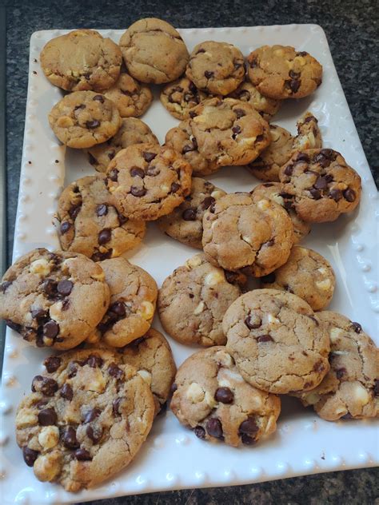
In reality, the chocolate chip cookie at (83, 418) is 80 millimetres wide.
